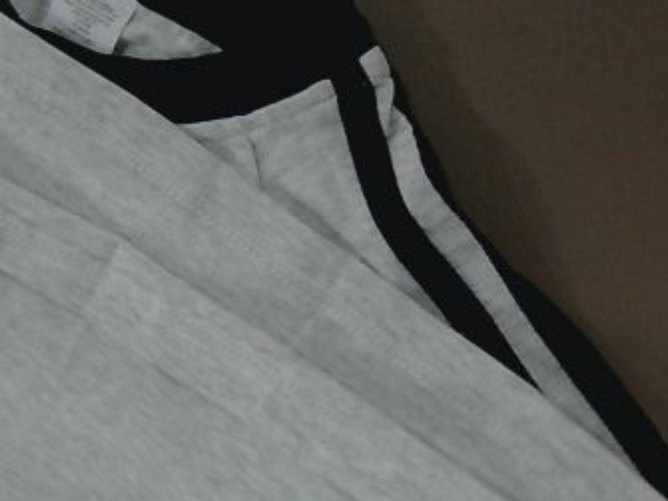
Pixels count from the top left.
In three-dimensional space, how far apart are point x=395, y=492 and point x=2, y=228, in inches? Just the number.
6.2

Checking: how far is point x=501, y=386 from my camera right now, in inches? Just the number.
11.0

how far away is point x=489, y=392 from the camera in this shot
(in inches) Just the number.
11.1

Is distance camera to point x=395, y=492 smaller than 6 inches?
nope

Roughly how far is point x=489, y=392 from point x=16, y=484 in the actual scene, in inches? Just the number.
6.6

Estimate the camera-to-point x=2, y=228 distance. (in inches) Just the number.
12.3

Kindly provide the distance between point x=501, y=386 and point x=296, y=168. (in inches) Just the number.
3.6

